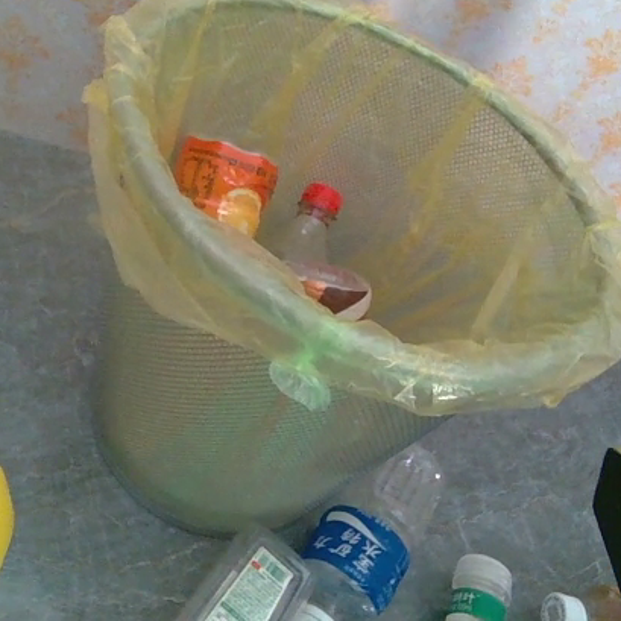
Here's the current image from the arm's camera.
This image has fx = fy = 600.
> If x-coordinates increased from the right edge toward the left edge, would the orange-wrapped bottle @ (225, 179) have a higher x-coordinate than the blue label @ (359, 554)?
yes
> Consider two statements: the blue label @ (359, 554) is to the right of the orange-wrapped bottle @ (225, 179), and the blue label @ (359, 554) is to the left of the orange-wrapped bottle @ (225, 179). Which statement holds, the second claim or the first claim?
the first claim
